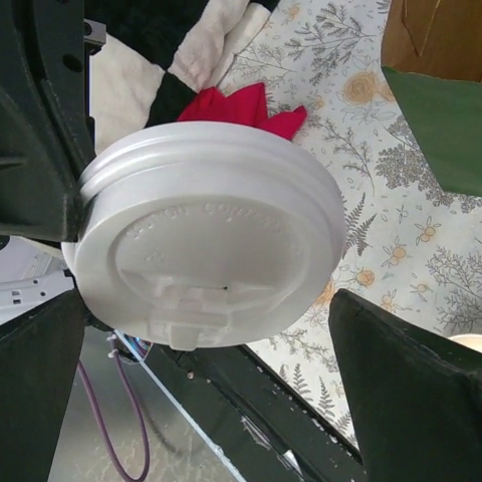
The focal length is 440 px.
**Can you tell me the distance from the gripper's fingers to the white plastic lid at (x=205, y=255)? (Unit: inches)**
1.2 inches

